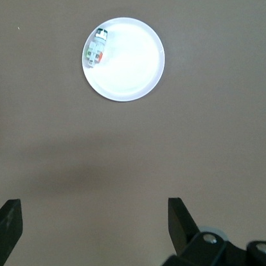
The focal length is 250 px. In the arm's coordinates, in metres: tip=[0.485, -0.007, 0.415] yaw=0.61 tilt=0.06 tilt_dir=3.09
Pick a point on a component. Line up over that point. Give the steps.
Component: pixel (97, 50)
Where the gripper would land: (113, 124)
Offset right in the image: about -0.033 m
Offset up in the image: about 0.164 m
Image right, in the arm's axes = (cos(yaw), sin(yaw)) = (cos(0.61), sin(0.61)) = (0.820, 0.573)
Image up, in the arm's axes = (-sin(yaw), cos(yaw)) = (-0.573, 0.820)
Move = offset right * image right + offset up * image up = -0.033 * (0.820, 0.573) + 0.164 * (-0.573, 0.820) = (-0.121, 0.116) m
Target = tip + move = (0.485, -0.007) + (-0.121, 0.116) = (0.364, 0.109) m
Length of the move = sqrt((-0.121)^2 + 0.116^2) = 0.168 m
Already lined up (within 0.02 m)? 0.168 >= 0.02, so no
